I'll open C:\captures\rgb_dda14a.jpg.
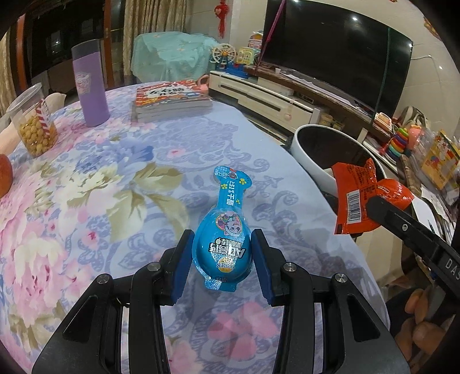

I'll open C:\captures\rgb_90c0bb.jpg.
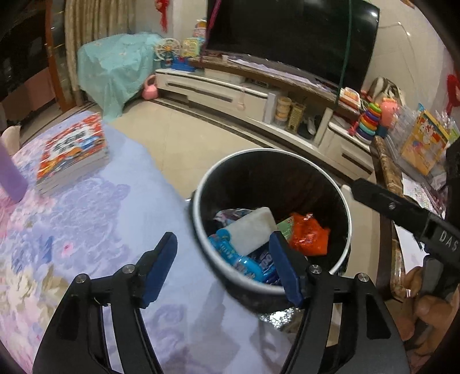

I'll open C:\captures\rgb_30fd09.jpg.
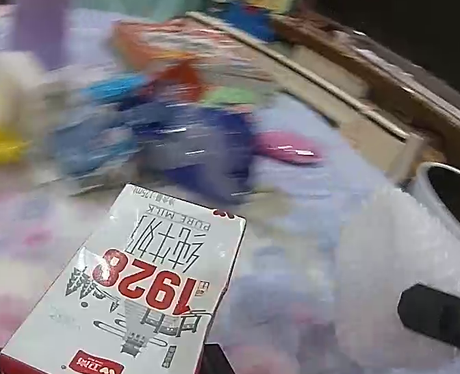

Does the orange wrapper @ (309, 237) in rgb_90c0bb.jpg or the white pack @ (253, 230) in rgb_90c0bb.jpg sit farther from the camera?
the white pack
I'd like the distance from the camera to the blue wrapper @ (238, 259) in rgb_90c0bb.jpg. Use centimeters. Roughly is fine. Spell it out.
twenty-three centimetres
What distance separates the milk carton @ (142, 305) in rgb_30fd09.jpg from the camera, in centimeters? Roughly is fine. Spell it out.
eleven centimetres
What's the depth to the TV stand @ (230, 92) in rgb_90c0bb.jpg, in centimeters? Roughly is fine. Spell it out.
one hundred nine centimetres
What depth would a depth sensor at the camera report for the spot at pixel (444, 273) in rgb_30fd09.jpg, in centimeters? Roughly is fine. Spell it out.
fifteen centimetres
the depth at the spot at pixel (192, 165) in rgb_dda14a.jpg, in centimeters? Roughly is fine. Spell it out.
twenty-two centimetres
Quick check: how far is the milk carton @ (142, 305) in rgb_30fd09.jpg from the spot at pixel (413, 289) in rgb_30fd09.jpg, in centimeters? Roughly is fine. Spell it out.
eleven centimetres
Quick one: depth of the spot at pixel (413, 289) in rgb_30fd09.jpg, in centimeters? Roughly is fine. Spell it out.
fifteen centimetres
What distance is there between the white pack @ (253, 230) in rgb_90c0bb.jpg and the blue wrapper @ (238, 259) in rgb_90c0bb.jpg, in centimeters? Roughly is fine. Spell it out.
five centimetres
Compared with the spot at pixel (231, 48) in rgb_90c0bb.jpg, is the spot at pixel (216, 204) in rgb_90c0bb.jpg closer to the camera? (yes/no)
yes
